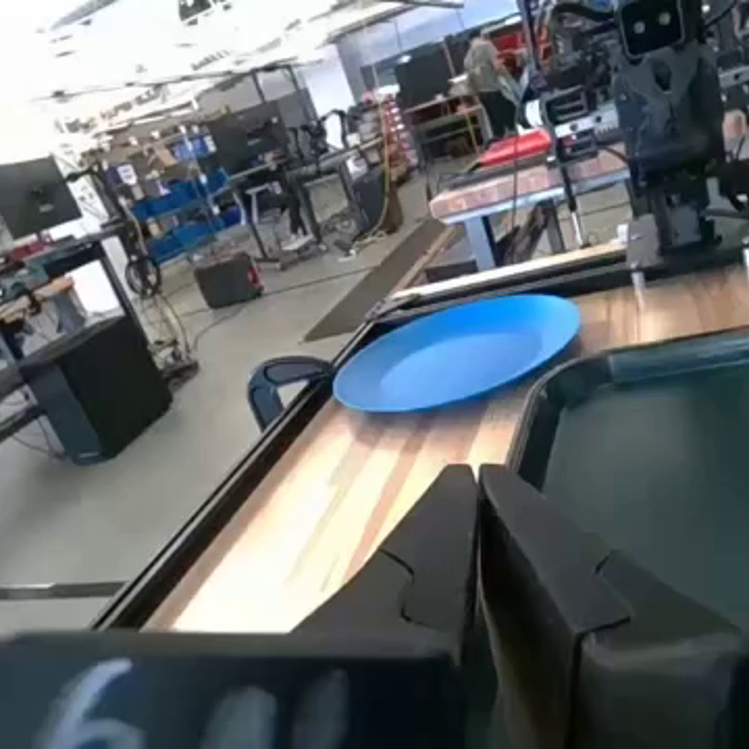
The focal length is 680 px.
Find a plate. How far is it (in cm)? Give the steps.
Position in the image: (444, 360)
Edges: (335, 395), (577, 314)
Apparent size = sqrt((577 - 335)**2 + (395 - 314)**2) = 255 px
Real size ~ 24.1 cm
Depth = focal length * real size / apparent size = 680 * 24.1 / 255 = 64.3 cm
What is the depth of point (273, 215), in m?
5.881
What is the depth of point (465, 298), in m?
0.822
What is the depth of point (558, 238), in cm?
269.4
